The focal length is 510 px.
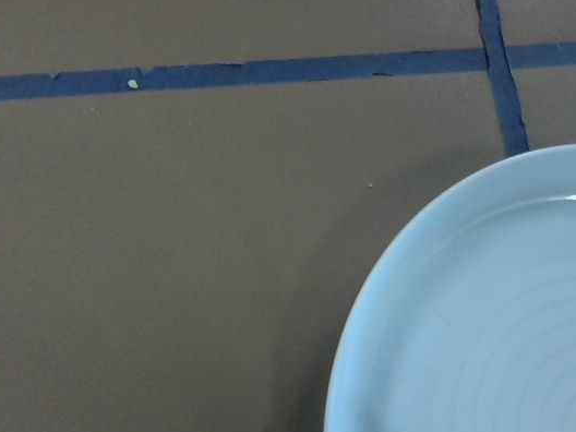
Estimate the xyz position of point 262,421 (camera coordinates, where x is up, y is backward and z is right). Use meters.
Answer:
(-0.066, -0.164, -0.008)

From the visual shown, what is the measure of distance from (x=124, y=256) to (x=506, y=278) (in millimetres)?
130

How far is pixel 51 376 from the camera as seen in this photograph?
16.6 centimetres

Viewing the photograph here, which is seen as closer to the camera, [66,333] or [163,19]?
[66,333]

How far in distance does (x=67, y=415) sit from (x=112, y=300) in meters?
0.038

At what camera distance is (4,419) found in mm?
163

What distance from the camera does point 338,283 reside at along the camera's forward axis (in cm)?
17.5

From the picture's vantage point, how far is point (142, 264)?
175 millimetres

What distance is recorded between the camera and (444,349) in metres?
0.164

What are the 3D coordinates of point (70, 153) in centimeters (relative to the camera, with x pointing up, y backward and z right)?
(2.3, -18.4, -7.8)

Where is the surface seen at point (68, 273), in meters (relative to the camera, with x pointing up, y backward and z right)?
(-0.019, -0.174, -0.074)

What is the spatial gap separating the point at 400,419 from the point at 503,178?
8.4 centimetres

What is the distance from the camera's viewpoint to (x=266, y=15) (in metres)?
0.199

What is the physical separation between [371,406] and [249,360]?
0.042 m

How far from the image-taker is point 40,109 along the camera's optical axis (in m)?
0.187

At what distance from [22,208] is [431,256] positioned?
0.141m

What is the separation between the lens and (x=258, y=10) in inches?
7.84

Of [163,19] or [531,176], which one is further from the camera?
[163,19]

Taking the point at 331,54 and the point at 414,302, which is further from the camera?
the point at 331,54

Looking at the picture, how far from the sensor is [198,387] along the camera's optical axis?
166 mm

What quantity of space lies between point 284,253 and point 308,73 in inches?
2.76
